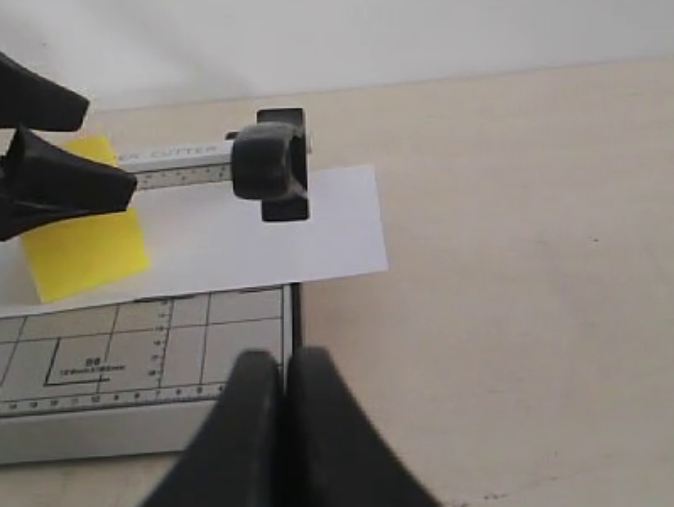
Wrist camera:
What's the camera's distance to the surface at (x=130, y=340), in inches? Roughly is fine. Just the number. Answer: 17
What's the distance to the surface at (x=632, y=430) from the camera position, in inches? Roughly is fine. Just the number. Answer: 16
Depth reading at the surface at (x=406, y=203), in inches? Roughly is fine. Just the number. Answer: 22
the surface at (x=534, y=477) or the surface at (x=294, y=433) nearer to camera Answer: surface at (x=294, y=433)
How far is the surface at (x=22, y=365) from me, looking through this camera, in inches? Roughly is fine. Just the number. Answer: 17
how far is it the surface at (x=22, y=365) to the surface at (x=632, y=430)
[inches] Roughly is fine. Just the number. Answer: 12
